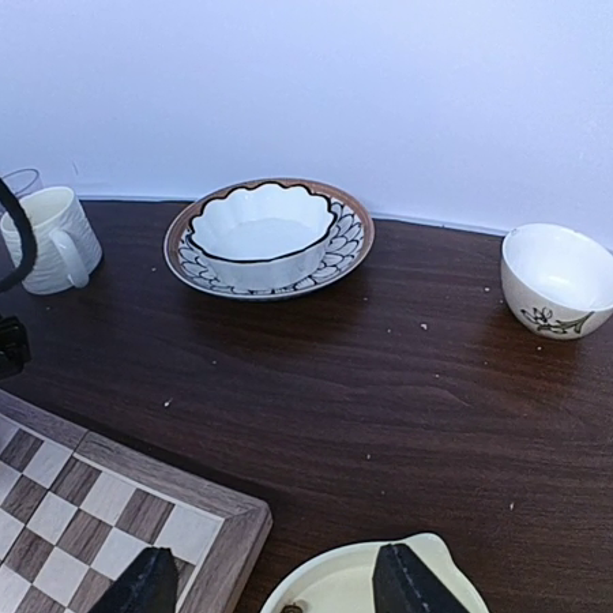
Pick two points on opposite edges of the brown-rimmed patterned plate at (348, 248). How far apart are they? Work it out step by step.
Actual size ≈ 20.4 cm
Edge pixels: (165, 239), (372, 239)
Size in pixels = 372 − 165 = 207 px
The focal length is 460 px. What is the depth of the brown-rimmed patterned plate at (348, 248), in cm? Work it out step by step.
Depth = focal length × actual size / size in pixels = 460 × 20.4 / 207 = 45.3 cm
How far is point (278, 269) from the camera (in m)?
0.391
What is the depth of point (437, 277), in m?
0.431
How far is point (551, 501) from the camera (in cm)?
26.0
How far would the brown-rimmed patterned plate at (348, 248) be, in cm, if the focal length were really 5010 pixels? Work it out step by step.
Depth = focal length × actual size / size in pixels = 5010 × 20.4 / 207 = 493.7 cm
